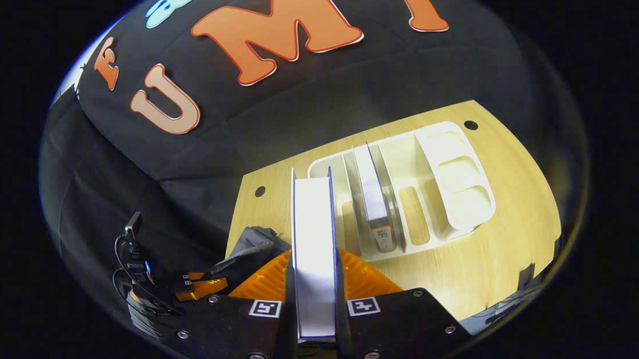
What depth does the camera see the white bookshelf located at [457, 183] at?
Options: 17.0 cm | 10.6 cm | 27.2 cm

27.2 cm

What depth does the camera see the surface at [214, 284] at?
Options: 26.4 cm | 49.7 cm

26.4 cm

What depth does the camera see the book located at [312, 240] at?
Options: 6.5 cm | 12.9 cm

12.9 cm

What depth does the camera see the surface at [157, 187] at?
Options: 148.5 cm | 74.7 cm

74.7 cm

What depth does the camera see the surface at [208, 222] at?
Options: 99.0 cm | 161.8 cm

99.0 cm

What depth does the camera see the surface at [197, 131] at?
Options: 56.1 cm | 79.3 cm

56.1 cm

